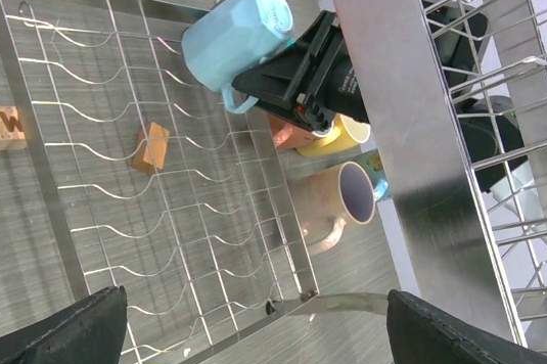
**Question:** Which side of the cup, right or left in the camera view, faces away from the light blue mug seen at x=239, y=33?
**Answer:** right

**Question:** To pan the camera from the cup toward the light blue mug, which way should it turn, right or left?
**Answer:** left

